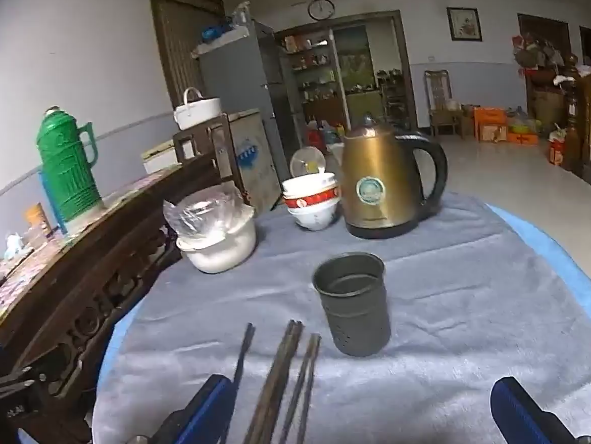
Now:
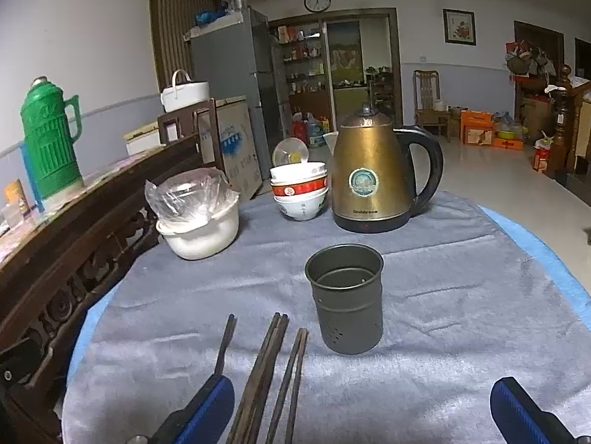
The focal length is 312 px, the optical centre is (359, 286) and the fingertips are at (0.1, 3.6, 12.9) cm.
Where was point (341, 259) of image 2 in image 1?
[345, 268]
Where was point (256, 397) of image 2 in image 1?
[272, 398]
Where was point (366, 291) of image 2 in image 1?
[369, 296]
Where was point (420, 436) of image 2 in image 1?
[423, 431]
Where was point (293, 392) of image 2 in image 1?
[306, 393]
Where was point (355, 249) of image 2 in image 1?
[358, 257]
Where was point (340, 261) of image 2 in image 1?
[345, 269]
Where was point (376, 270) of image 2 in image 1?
[379, 276]
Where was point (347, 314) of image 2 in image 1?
[352, 319]
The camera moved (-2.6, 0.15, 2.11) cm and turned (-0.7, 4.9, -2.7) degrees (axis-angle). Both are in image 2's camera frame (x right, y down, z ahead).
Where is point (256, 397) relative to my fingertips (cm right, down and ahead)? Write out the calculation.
Match in image 1: (272, 398)
Lens distortion: large, but it mostly cancels out here
With the camera's turn undone = (272, 398) rotated by (0.7, -4.9, 2.7) degrees = (238, 392)
Disparity in x = 238 − 256 = -18 px
Pixels from centre = 238 − 359 = -121 px
Depth = (focal length × move right − pixels from centre × move ahead) / disparity = (312 × (-2.6) − (-121) × 2.11) / (-18) = (-811.2 − (-255.31)) / (-18) = -555.89 / (-18) = 30.9 cm
Right of the camera ≈ -11.1 cm
Down from the camera ≈ 11.9 cm
Offset = (right, down, depth) − fingertips = (-11.1, 11.9, 30.9) − (0.1, 3.6, 12.9) = (-11.2, 8.3, 18.0) cm
Between the fingers? no
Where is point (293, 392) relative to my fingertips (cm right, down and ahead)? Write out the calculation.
Match in image 1: (306, 393)
Lens distortion: small
With the camera's turn undone = (306, 393) rotated by (0.7, -4.9, 2.7) degrees = (273, 387)
Disparity in x = 273 − 293 = -20 px
Pixels from centre = 273 − 359 = -86 px
Depth = (focal length × move right − pixels from centre × move ahead) / disparity = (312 × (-2.6) − (-86) × 2.11) / (-20) = (-811.2 − (-181.46)) / (-20) = -629.74 / (-20) = 31.5 cm
Right of the camera ≈ -7.1 cm
Down from the camera ≈ 11.4 cm
Offset = (right, down, depth) − fingertips = (-7.1, 11.4, 31.5) − (0.1, 3.6, 12.9) = (-7.2, 7.8, 18.6) cm
Between the fingers? no
